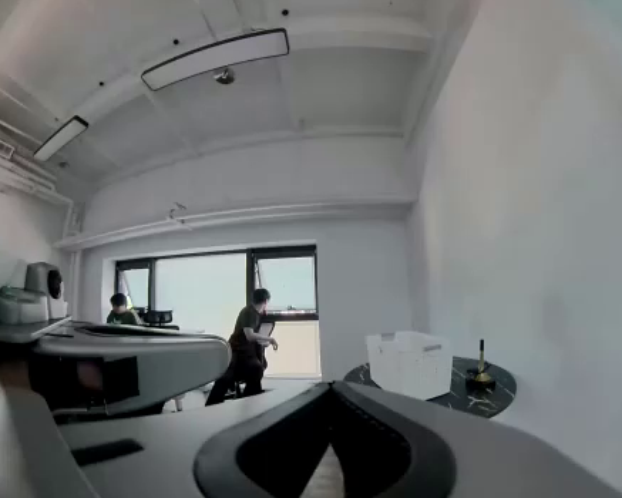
distance from camera to the basket in m?
=> ~0.62 metres
Work out whether the point at (258, 239) or the point at (397, 360) is the more distant one.
=> the point at (258, 239)
How far into the scene is the point at (256, 144), counting from the camera in m?
=> ~2.71 metres
Find any table. Give the pixel, then the depth in m.
=> (466, 400), 0.53 metres
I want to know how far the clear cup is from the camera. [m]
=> not visible
